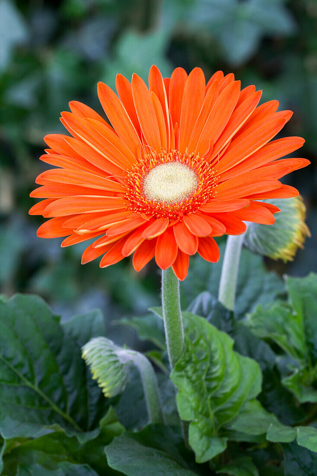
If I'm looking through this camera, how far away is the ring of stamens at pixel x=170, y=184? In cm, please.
30.0 cm
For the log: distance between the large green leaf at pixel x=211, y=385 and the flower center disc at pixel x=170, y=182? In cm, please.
7.8 cm
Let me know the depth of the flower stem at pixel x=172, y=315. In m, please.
0.261 m
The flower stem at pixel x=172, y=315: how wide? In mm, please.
6 mm
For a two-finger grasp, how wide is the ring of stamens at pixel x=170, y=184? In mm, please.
34 mm
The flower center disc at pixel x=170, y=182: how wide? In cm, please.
2.1 cm
